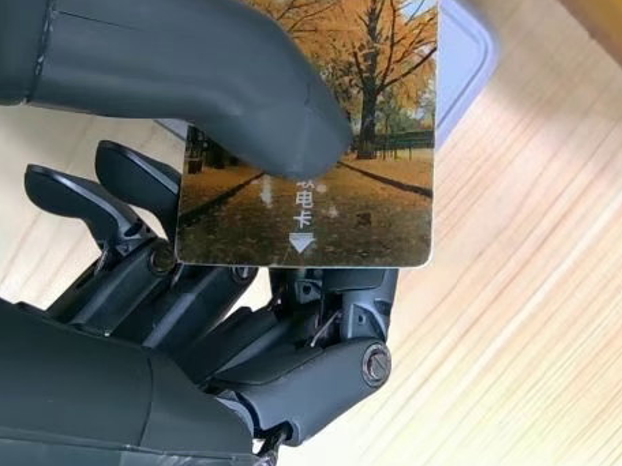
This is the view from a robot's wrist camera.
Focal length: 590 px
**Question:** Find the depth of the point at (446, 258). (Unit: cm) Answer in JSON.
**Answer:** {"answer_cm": 24.4}

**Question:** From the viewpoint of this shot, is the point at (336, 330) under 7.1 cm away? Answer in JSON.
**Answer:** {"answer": false}

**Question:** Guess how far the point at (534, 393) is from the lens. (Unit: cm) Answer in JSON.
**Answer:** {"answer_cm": 27.1}

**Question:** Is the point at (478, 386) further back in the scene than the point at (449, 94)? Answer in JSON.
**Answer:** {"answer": true}

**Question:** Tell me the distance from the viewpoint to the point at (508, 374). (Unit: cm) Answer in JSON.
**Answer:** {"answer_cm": 26.5}

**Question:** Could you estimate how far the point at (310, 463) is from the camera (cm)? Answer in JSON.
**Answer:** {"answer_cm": 26.3}

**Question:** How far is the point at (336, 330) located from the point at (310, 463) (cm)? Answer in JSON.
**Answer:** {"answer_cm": 15.4}

